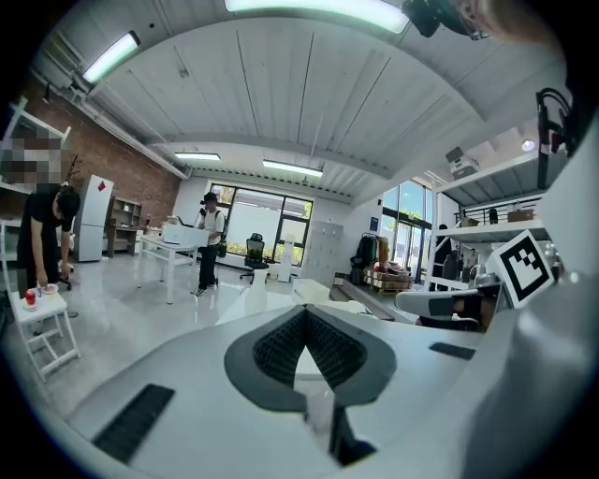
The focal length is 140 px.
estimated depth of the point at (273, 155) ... 2.85 m
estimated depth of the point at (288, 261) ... 3.73 m
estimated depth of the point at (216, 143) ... 2.17 m
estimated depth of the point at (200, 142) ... 2.12 m
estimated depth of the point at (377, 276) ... 3.07 m
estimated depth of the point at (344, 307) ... 0.80 m
